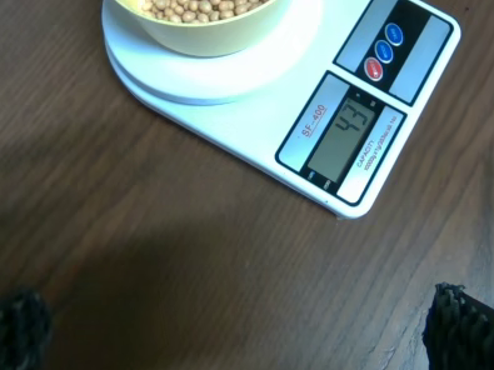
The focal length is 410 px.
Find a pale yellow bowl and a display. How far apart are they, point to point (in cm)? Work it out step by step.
Pale yellow bowl: at (219, 38), depth ≈ 21.4 cm
Display: at (353, 120), depth ≈ 24.3 cm
Offset across the image ≈ 8.8 cm
Depth offset = 24.3 - 21.4 = 2.9 cm
Total distance = sqrt(offset across the image^2 + depth offset^2) = sqrt(8.8^2 + 2.9^2) = 9.3 cm
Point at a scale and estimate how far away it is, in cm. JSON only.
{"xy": [308, 103], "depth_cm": 24.7}
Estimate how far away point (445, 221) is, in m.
0.236
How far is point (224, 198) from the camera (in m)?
0.252
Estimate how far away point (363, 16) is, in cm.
26.2
